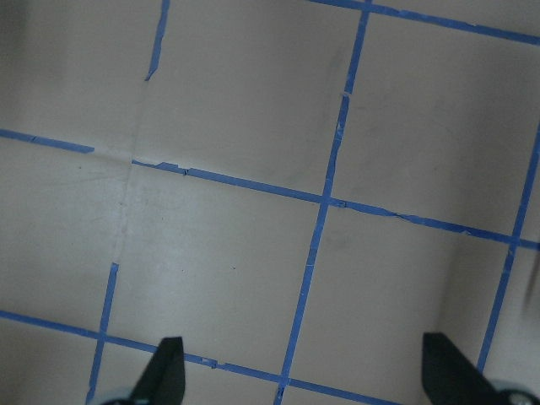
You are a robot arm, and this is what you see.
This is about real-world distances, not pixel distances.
The distance from the spot at [209, 193] to the spot at [24, 369] is 350 millimetres.
The distance from the spot at [358, 378] to the spot at [31, 252] is 457 millimetres.
The distance from the spot at [14, 218] to the spot at [440, 60] is 577 millimetres.
Seen from the camera, the spot at [31, 252] lies at a depth of 513 millimetres.
From where the picture was taken, the spot at [24, 369] is about 524 millimetres away.
